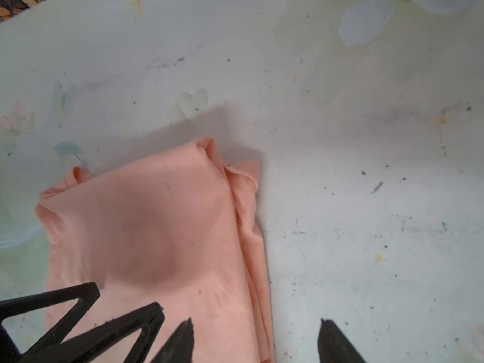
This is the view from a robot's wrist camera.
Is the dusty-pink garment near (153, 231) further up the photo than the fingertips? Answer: Yes
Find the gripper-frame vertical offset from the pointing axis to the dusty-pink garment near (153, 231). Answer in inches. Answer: Down 1.7 inches
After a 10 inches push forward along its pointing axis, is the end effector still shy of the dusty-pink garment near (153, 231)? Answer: No
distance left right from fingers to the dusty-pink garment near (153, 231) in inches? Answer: Left 4.0 inches
